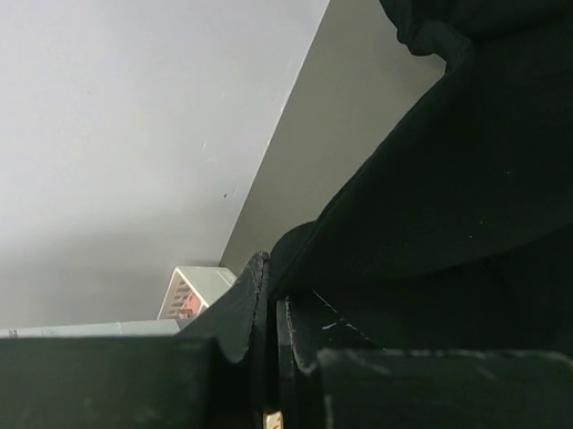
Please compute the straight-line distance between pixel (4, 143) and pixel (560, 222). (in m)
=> 0.488 m.
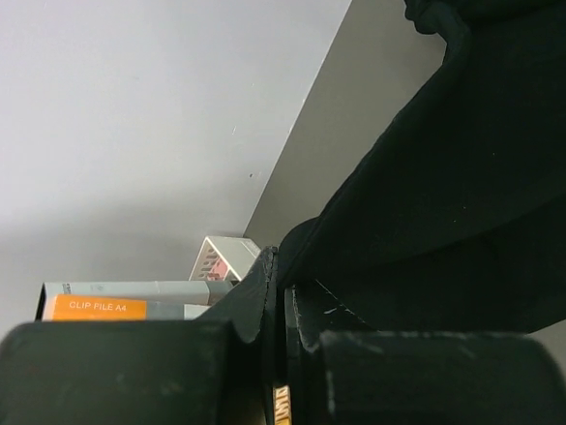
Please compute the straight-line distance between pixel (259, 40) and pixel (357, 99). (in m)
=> 0.154 m.
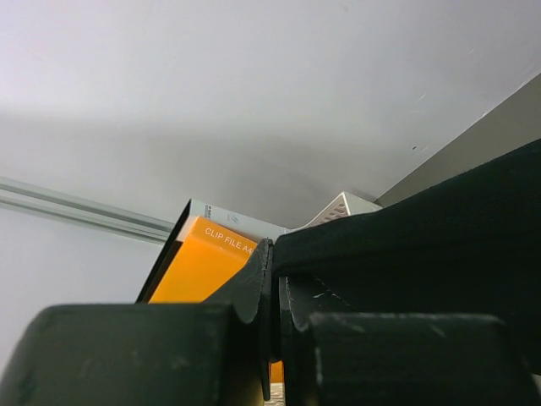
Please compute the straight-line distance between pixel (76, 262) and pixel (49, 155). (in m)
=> 0.158 m.
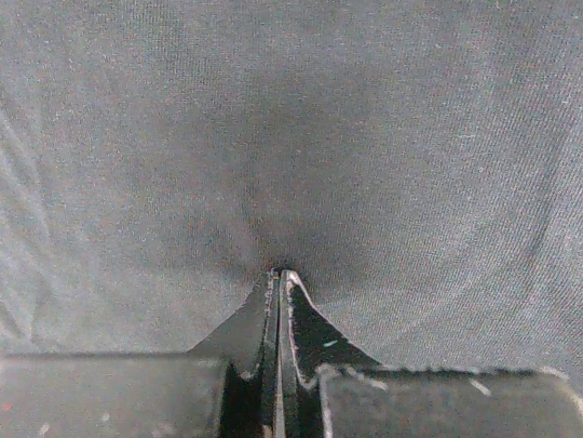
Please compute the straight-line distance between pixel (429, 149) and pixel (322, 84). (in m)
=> 0.033 m.
